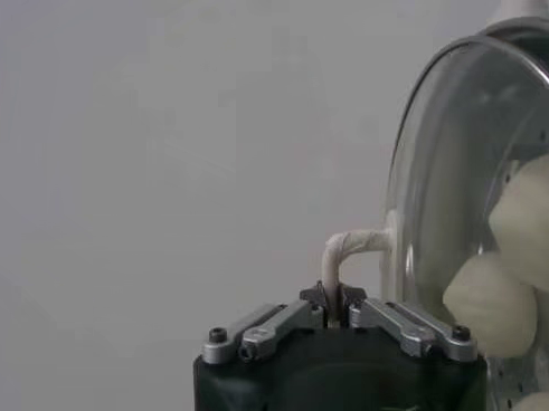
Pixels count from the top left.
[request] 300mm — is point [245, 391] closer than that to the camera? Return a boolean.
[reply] True
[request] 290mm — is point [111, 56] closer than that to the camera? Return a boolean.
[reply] False
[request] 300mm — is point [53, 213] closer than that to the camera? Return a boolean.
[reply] False
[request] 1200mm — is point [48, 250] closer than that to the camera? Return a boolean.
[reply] True
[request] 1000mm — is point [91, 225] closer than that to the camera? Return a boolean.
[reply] True
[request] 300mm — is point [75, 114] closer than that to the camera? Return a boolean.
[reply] False
